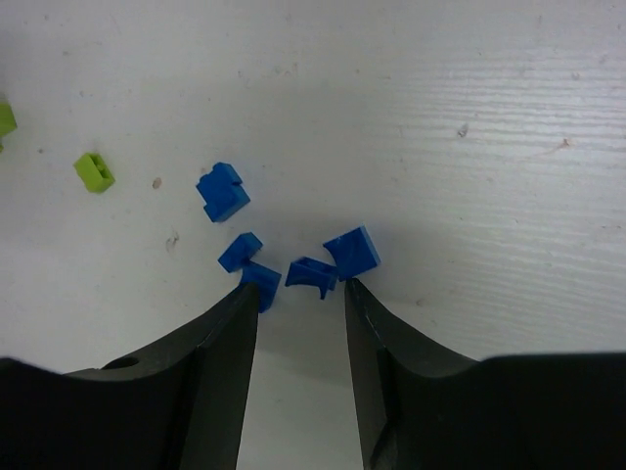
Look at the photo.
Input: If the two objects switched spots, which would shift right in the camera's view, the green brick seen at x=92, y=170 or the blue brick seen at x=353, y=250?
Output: The green brick.
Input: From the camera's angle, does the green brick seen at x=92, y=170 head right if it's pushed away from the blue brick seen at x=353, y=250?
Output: No.
